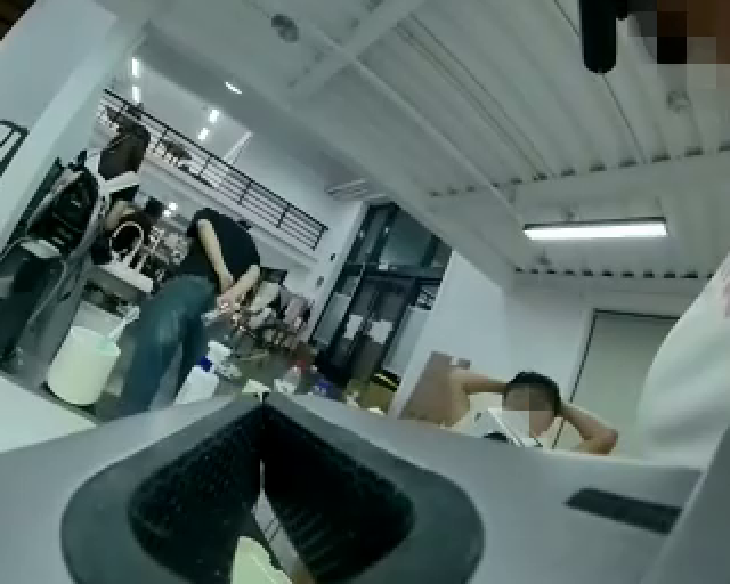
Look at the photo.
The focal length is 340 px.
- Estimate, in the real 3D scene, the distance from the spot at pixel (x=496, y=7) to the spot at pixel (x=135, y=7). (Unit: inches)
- 104.0in or so.
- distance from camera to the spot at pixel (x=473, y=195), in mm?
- Maybe 3363mm.
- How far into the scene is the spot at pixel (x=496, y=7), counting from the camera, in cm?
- I'd estimate 148.8cm.
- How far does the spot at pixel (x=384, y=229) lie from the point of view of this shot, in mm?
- Depth: 5225mm.
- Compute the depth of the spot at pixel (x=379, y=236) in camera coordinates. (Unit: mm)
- Depth: 5253mm.
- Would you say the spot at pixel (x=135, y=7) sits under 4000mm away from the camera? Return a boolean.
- True
